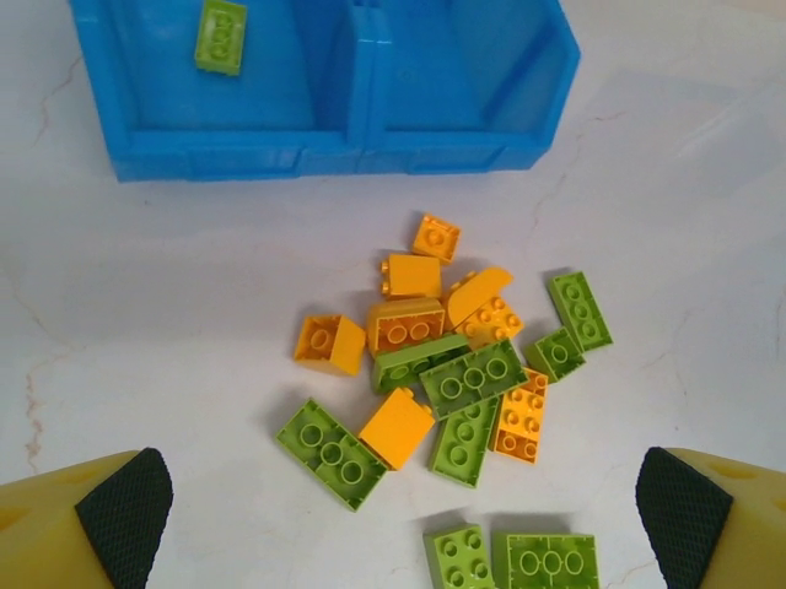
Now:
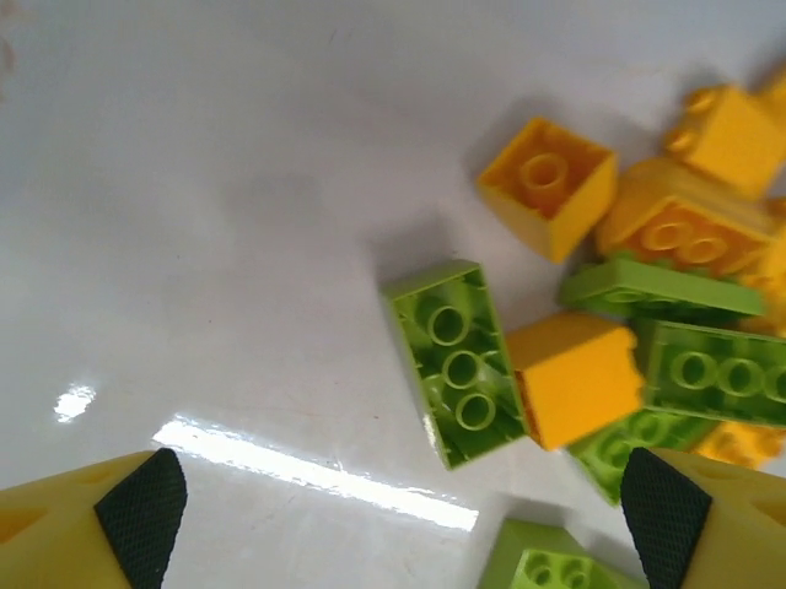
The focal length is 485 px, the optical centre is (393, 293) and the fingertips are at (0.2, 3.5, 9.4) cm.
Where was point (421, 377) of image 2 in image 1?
[314, 470]
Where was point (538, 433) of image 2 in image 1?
[388, 464]
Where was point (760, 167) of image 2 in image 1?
[430, 278]
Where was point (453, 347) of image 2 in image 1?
[321, 444]
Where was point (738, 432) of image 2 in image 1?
[510, 404]
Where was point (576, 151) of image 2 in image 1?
[329, 322]
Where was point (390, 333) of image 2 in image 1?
[291, 460]
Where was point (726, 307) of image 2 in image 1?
[451, 348]
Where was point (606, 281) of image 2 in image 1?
[379, 369]
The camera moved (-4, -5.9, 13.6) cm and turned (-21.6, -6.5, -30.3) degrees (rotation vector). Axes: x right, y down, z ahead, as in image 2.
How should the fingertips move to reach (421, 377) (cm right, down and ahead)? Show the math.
Match in image 1: (314, 470)
Lens distortion: small
With the camera's turn undone = (314, 470) rotated by (21.6, 6.5, 30.3) degrees = (343, 241)
Parallax in y = 241 - 377 = -136 px
Pixels from centre = 241 - 293 = -52 px
Depth = (focal length * move down - pixels from centre * move ahead) / parallax = (485 * (-5.9) - (-52) * 13.6) / (-136) = (-2861.5 - (-707.2)) / (-136) = -2154.3 / (-136) = 15.8 cm
Right of the camera = (x - centre x) * depth / focal length = (421 - 393) * 15.8 / 485 = 0.9 cm
Down from the camera = (y - centre y) * depth / focal length = (377 - 293) * 15.8 / 485 = 2.7 cm
From the fingertips = (right, down, depth) - fingertips = (0.9, 2.7, 15.8) - (0.2, 3.5, 9.4) = (0.7, -0.8, 6.4) cm
Between the fingers? no
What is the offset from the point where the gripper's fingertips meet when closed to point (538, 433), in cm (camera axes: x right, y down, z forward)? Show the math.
Match in image 1: (388, 464)
Lens distortion: small
With the camera's turn undone = (388, 464) rotated by (21.6, 6.5, 30.3) degrees = (405, 272)
Parallax in y = 272 - 433 = -161 px
Pixels from centre = 272 - 293 = -21 px
Depth = (focal length * move down - pixels from centre * move ahead) / parallax = (485 * (-5.9) - (-21) * 13.6) / (-161) = (-2861.5 - (-285.6)) / (-161) = -2575.9 / (-161) = 16.0 cm
Right of the camera = (x - centre x) * depth / focal length = (538 - 393) * 16.0 / 485 = 4.8 cm
Down from the camera = (y - centre y) * depth / focal length = (433 - 293) * 16.0 / 485 = 4.6 cm
From the fingertips = (right, down, depth) - fingertips = (4.8, 4.6, 16.0) - (0.2, 3.5, 9.4) = (4.6, 1.1, 6.6) cm
Between the fingers? no
